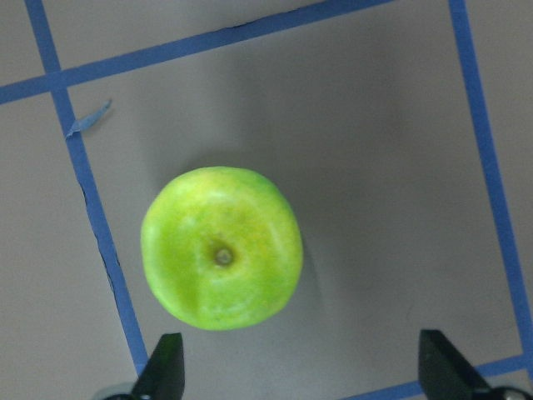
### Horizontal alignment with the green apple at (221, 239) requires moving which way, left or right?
I'm going with left.

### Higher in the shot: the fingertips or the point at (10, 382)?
In the shot, the fingertips appear higher than the point at (10, 382).

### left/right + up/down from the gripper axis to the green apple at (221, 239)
The gripper should go 0.035 meters to the left and 0.037 meters up.

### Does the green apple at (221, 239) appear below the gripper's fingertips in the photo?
No.

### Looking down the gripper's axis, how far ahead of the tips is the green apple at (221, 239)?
Around 0.023 meters to go.

